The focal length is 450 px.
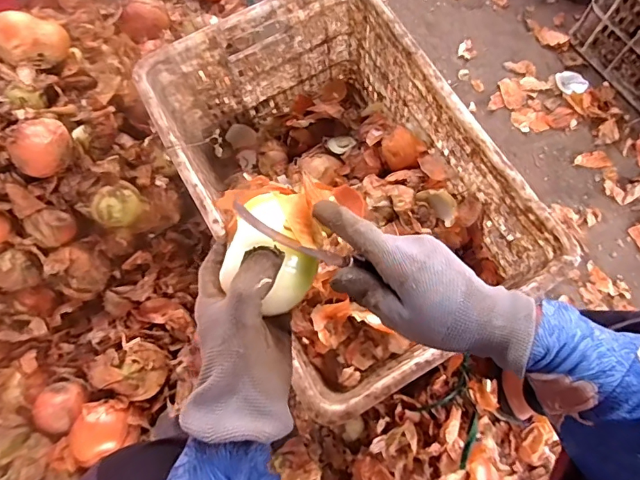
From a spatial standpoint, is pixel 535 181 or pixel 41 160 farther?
pixel 535 181

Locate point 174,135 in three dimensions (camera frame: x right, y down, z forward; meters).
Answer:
(-0.183, -0.136, 0.576)

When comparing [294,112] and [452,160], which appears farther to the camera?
[294,112]

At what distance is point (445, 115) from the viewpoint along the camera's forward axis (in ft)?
1.889

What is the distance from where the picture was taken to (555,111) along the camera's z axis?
81.8 centimetres

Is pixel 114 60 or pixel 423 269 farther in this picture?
pixel 114 60

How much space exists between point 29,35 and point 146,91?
242 mm

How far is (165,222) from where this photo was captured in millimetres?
766

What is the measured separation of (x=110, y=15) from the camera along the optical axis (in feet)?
2.842

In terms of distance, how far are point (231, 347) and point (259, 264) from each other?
0.182 ft

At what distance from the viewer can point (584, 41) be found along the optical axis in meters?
0.821

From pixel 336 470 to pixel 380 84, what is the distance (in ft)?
2.007

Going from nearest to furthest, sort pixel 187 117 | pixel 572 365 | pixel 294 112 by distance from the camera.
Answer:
pixel 572 365
pixel 187 117
pixel 294 112

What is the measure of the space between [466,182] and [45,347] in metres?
0.688

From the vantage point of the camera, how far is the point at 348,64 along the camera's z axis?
32.01 inches

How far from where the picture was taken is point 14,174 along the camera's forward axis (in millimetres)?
682

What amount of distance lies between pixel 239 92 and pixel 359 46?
0.725 ft

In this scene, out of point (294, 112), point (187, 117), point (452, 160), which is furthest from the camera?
point (294, 112)

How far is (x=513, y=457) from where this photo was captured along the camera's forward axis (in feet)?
2.240

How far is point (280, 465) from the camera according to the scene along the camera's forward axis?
64.7cm

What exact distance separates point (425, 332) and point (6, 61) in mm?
728

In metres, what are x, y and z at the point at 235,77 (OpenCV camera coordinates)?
(-0.134, -0.264, 0.709)

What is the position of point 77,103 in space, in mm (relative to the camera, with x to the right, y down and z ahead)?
(-375, -217, 712)
